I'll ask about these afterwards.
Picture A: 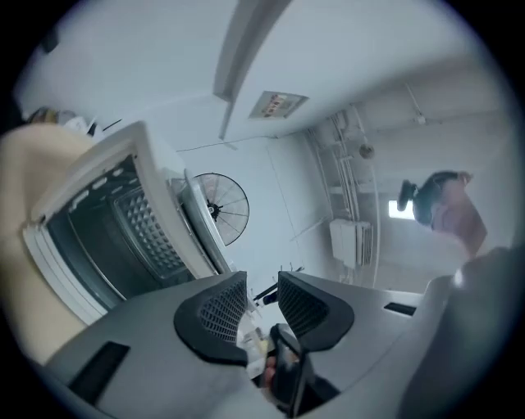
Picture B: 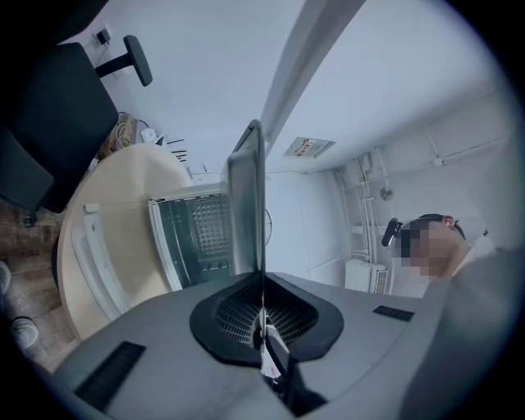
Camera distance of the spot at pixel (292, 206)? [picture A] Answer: approx. 2.05 m
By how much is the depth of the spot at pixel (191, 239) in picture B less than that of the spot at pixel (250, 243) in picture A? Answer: 1.28 m
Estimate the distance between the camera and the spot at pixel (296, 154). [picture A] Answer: approx. 2.03 m
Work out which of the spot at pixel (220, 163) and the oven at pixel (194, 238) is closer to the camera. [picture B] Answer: the oven at pixel (194, 238)
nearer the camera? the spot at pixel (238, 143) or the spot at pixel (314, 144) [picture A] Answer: the spot at pixel (238, 143)
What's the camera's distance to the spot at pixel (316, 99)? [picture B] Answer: approx. 0.67 m
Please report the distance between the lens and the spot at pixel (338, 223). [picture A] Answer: approx. 2.10 m
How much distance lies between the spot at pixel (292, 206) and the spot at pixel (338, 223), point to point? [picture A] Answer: approx. 0.97 m
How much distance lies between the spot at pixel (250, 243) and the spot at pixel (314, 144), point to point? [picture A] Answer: approx. 2.07 m
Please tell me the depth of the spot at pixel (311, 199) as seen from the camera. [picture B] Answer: approx. 2.15 m
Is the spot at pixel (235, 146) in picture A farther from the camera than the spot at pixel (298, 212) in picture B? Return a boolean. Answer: false
